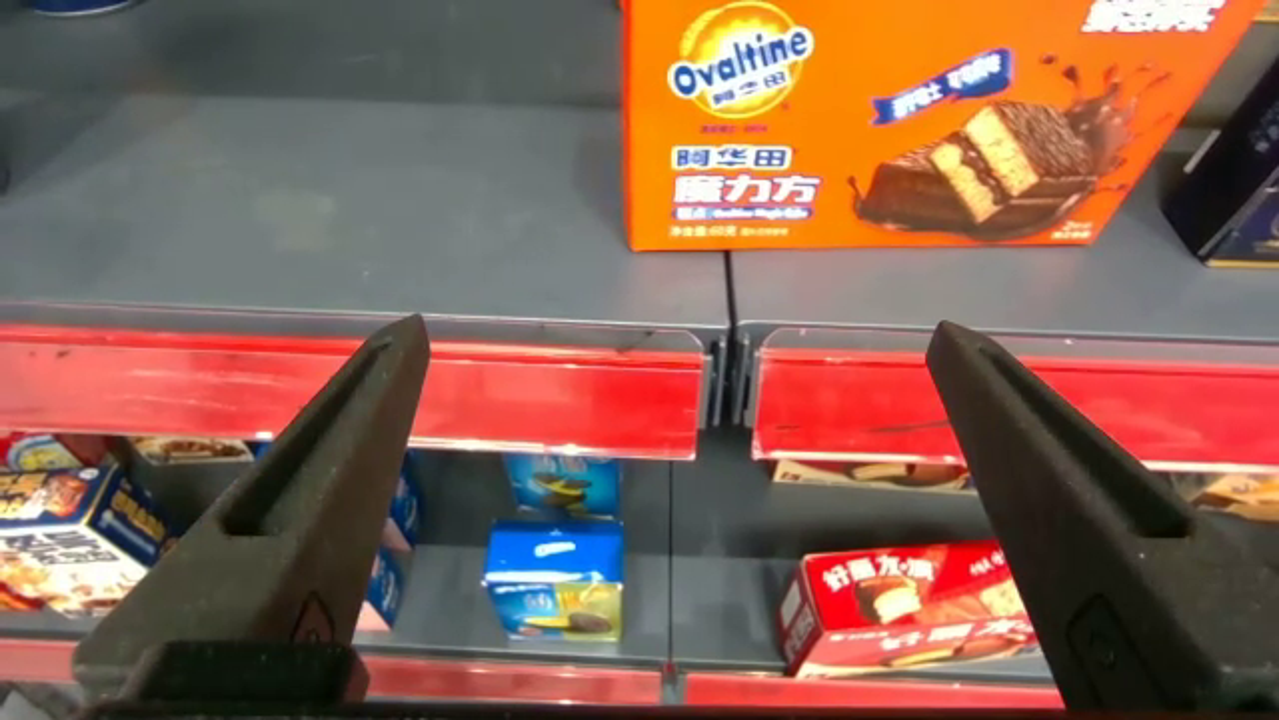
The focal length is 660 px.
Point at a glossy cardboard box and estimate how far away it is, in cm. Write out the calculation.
Location: (910, 121)
Edges: (624, 126), (1178, 126)
Apparent size = 1178 - 624 = 554 px
True size ~ 19.2 cm
Depth = focal length * true size / apparent size = 660 * 19.2 / 554 = 22.9 cm
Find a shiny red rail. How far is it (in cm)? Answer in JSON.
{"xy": [560, 391], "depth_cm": 23.6}
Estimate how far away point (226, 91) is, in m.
0.323
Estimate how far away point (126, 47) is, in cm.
34.3
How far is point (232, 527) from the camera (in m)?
0.076
